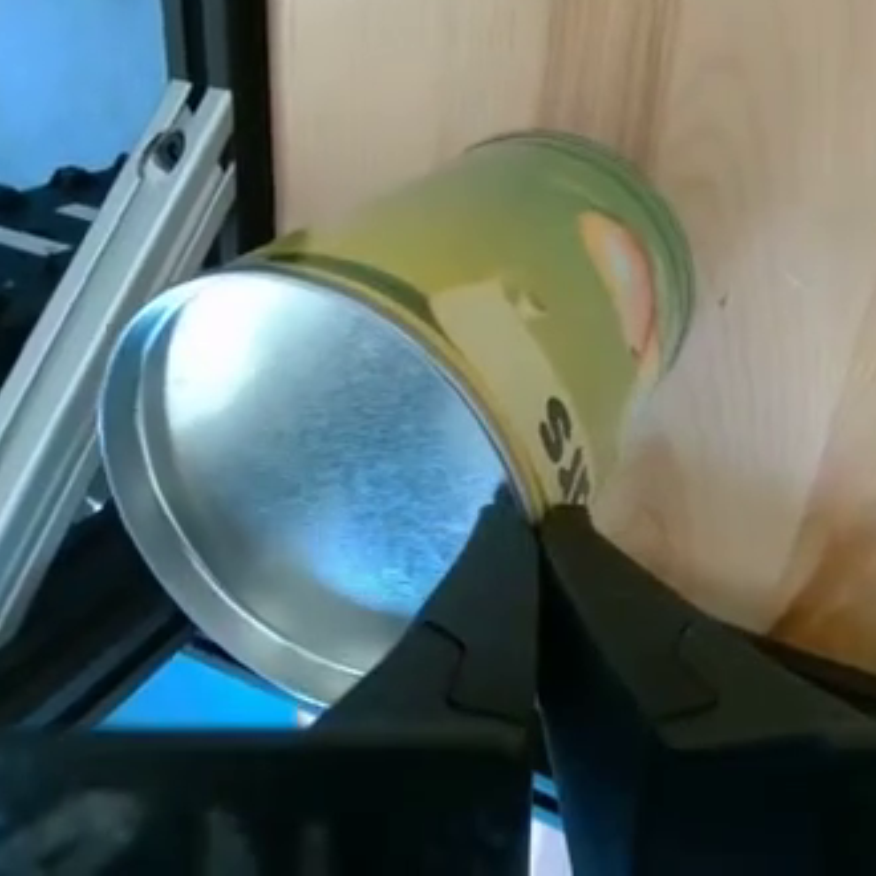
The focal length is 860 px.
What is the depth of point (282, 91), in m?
0.19
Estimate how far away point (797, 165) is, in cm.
15.6
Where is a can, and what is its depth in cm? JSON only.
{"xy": [380, 386], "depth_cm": 11.3}
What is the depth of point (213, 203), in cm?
19.8
